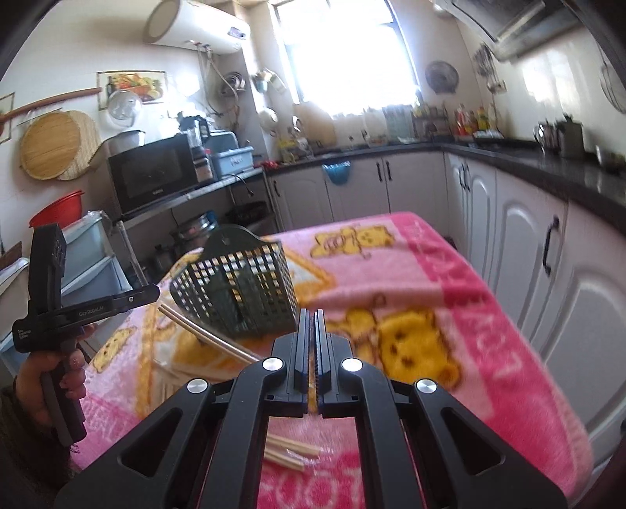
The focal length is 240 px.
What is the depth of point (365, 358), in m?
0.272
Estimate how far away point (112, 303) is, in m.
0.157
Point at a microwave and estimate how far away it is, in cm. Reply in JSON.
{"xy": [144, 175], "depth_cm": 78.7}
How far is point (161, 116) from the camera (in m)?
1.179
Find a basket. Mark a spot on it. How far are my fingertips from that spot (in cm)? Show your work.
Where the fingertips would meet: at (312, 324), depth ≈ 12.9 cm
Basket: at (238, 289), depth ≈ 31.3 cm
Ahead = object depth − fingertip depth = 31.3 − 12.9 = 18.4 cm
Right of the fingertips ≈ -9.9 cm
Down from the fingertips ≈ 0.6 cm
Straight-line distance = √(ahead² + right² + down²) = √(18.4² + (-9.9)² + 0.6²) = 20.9 cm
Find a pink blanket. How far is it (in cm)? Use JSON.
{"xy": [390, 285], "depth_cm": 37.1}
